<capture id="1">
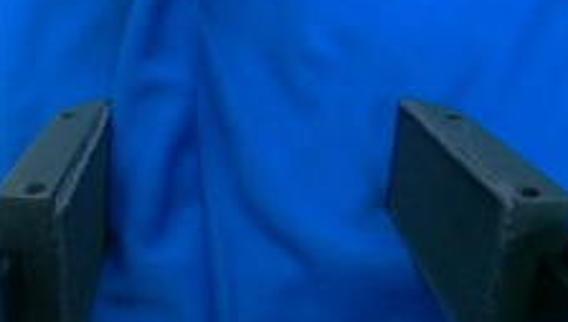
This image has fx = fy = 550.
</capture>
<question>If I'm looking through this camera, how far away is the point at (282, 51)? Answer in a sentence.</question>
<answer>The image puts the point at (282, 51) at a depth of 117mm.</answer>
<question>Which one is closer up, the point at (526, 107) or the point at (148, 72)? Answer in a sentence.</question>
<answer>In the comparison between the point at (526, 107) and the point at (148, 72), the closer to the camera is the point at (148, 72).</answer>
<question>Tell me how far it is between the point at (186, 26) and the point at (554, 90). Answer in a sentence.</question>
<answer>Measured point to point, the point at (186, 26) and the point at (554, 90) are 82mm apart.</answer>
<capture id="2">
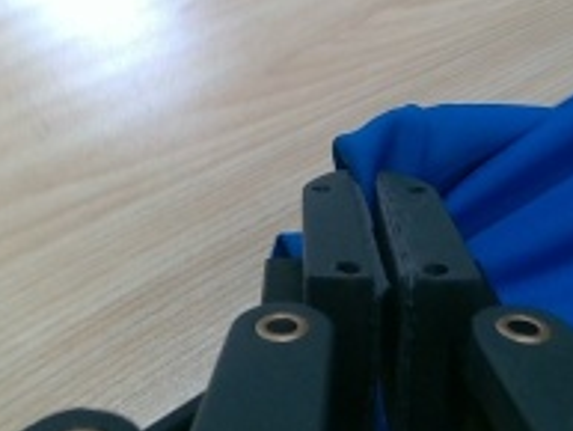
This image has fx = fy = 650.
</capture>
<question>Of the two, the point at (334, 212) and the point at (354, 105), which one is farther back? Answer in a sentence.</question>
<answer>Between the point at (334, 212) and the point at (354, 105), the object deeper in the scene is the point at (354, 105).</answer>
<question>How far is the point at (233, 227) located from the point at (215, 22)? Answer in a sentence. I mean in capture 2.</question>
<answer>The straight-line distance between the point at (233, 227) and the point at (215, 22) is 102mm.</answer>
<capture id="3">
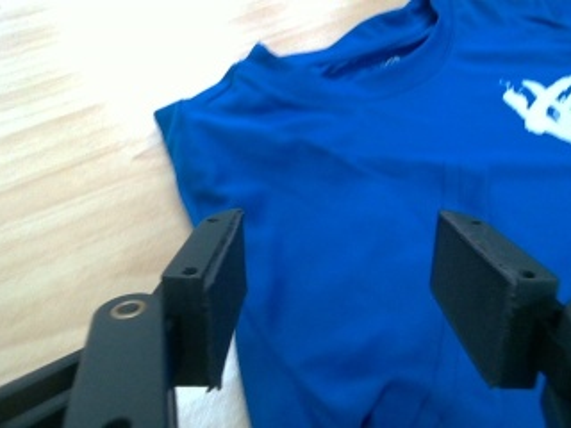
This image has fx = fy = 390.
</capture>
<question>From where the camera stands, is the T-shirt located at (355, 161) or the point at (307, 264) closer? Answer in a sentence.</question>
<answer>Between the point at (307, 264) and the T-shirt located at (355, 161), the nearer to the camera turns out to be the point at (307, 264).</answer>
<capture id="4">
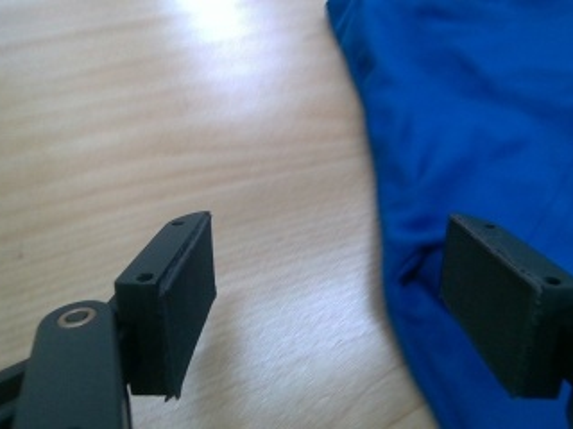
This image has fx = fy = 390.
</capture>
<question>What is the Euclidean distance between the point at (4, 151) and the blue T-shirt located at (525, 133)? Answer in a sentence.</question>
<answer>The segment joining the point at (4, 151) and the blue T-shirt located at (525, 133) has a length of 220mm.</answer>
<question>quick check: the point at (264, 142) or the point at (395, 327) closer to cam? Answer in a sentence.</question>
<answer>Weighing the point at (264, 142) against the point at (395, 327) for camera distance, the nearer is the point at (395, 327).</answer>
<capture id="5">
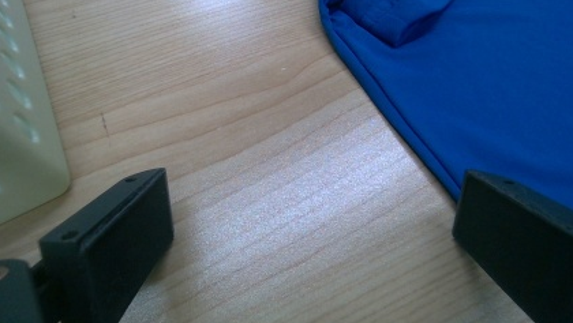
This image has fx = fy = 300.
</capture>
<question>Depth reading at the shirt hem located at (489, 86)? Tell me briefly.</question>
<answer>The depth of the shirt hem located at (489, 86) is 125mm.</answer>
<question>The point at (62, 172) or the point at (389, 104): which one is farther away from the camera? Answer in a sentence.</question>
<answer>Of the point at (62, 172) and the point at (389, 104), the more remote from the camera is the point at (389, 104).</answer>
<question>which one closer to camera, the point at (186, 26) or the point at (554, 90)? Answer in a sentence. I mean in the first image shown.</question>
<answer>Out of the point at (186, 26) and the point at (554, 90), closest to the camera is the point at (186, 26).</answer>
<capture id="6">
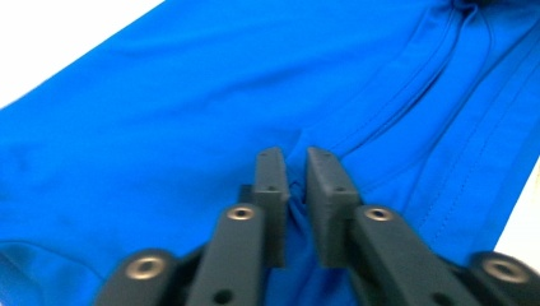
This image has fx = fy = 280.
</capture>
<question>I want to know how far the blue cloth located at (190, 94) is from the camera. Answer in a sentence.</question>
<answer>From the lens, the blue cloth located at (190, 94) is about 134mm away.</answer>
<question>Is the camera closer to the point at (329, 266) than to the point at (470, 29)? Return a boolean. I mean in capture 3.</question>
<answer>True</answer>
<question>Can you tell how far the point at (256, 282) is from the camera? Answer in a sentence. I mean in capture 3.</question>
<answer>The distance between the lens and the point at (256, 282) is 148mm.</answer>
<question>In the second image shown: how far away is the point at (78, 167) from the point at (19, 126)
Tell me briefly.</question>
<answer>The point at (19, 126) and the point at (78, 167) are 33mm apart.</answer>
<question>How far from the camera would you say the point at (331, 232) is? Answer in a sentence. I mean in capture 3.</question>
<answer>Relative to the camera, the point at (331, 232) sits at a depth of 161mm.</answer>
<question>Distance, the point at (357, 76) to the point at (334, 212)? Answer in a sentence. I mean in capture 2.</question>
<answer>In the real scene, the point at (357, 76) and the point at (334, 212) are separated by 142mm, point to point.</answer>
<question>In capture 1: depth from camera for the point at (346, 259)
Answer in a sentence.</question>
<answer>Seen from the camera, the point at (346, 259) lies at a depth of 94mm.</answer>
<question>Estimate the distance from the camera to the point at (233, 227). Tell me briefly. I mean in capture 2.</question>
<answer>The camera depth at the point at (233, 227) is 200mm.</answer>
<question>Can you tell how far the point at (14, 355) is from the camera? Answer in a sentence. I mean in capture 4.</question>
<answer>The range from the camera to the point at (14, 355) is 116mm.</answer>
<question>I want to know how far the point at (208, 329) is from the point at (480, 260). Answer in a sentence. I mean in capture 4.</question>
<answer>The Euclidean distance from the point at (208, 329) to the point at (480, 260) measures 80mm.</answer>
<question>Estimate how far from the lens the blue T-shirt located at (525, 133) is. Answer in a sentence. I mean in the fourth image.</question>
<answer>Relative to the camera, the blue T-shirt located at (525, 133) sits at a depth of 166mm.</answer>
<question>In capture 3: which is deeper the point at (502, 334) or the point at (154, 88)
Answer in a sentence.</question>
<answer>Comparing how far the point at (502, 334) and the point at (154, 88) are from the camera, the farther is the point at (154, 88).</answer>
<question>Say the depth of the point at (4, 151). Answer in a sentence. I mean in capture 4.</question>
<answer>Along the camera's viewing axis, the point at (4, 151) is 160mm out.</answer>
